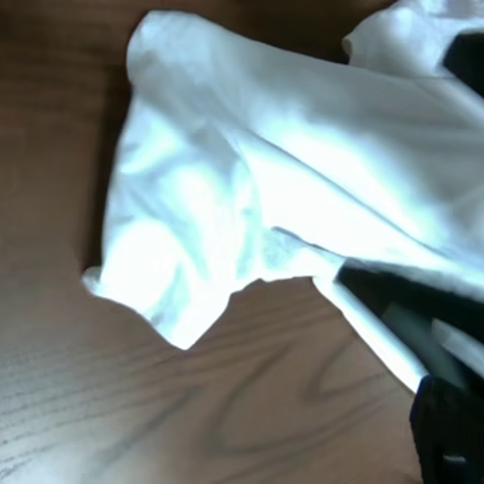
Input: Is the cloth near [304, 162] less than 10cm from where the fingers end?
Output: no
